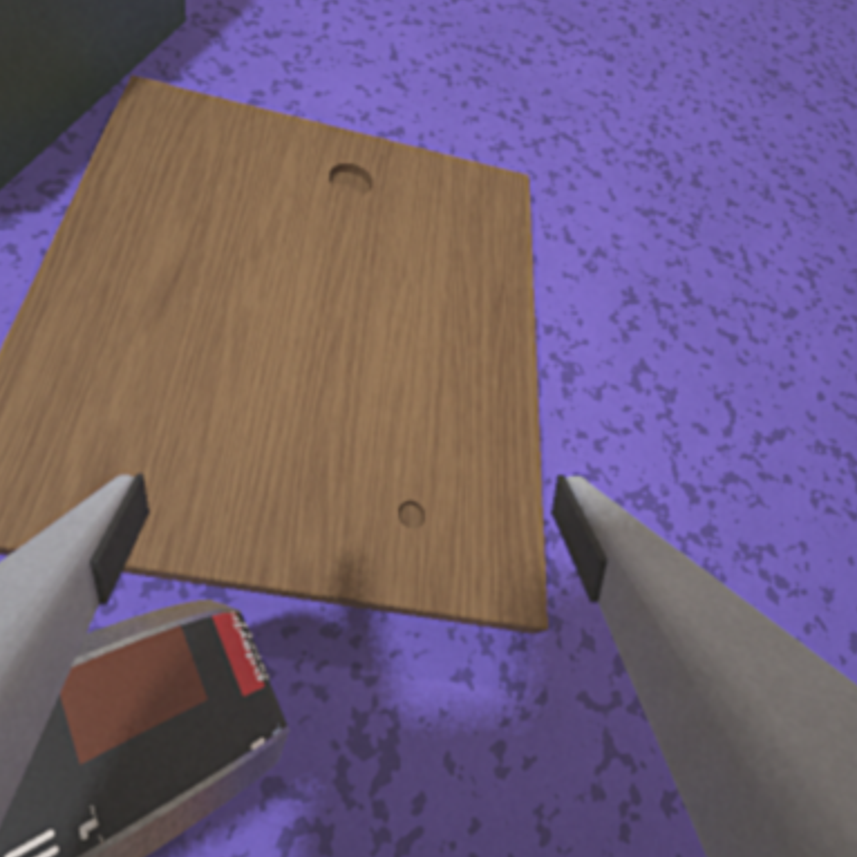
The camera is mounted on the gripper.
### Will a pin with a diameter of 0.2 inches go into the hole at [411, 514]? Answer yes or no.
Yes

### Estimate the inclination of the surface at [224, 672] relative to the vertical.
38°

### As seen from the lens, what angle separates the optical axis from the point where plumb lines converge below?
30°

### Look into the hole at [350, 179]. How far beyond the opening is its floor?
0.2 inches

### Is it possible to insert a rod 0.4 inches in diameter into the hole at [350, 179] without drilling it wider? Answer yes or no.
Yes

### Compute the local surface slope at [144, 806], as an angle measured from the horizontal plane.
19°

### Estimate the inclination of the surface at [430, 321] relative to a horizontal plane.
0°

